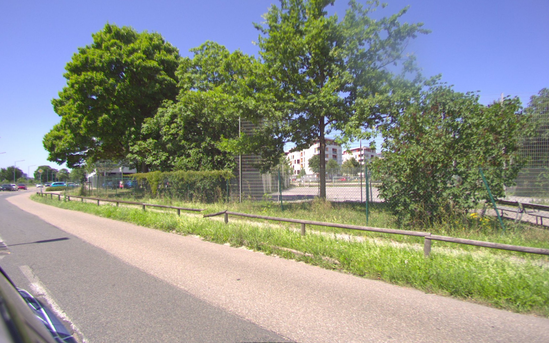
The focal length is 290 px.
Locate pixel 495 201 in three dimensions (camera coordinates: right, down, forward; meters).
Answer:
(5.62, 0.75, 7.13)

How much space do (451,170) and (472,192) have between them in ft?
2.47

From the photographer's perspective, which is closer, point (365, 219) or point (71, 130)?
point (365, 219)

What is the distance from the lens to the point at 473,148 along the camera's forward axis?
8.18 m

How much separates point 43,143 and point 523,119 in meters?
31.9

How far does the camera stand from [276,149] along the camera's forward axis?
47.9 feet

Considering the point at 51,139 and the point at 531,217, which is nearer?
the point at 531,217

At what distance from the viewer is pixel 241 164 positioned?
22002 millimetres

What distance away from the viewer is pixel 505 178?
6867 millimetres

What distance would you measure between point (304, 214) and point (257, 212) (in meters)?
1.80

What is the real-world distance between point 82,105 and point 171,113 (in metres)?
6.58

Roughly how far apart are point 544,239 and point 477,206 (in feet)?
5.12

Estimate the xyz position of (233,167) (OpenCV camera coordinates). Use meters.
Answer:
(-2.39, -0.22, 18.33)

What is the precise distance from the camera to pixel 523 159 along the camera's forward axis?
791 cm

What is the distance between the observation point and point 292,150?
17.3m

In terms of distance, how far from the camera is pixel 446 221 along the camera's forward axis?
6.80 metres

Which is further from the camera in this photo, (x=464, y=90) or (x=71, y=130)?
(x=71, y=130)

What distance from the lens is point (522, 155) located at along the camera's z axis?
22.7 ft

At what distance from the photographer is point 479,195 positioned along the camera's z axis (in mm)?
6768

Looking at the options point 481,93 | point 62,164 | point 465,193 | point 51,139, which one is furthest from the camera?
point 62,164

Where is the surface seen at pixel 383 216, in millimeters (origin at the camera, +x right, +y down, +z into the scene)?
(4030, 1599, 10196)

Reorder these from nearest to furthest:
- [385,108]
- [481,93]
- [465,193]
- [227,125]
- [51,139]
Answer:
1. [465,193]
2. [481,93]
3. [385,108]
4. [227,125]
5. [51,139]

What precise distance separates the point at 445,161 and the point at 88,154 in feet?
91.1
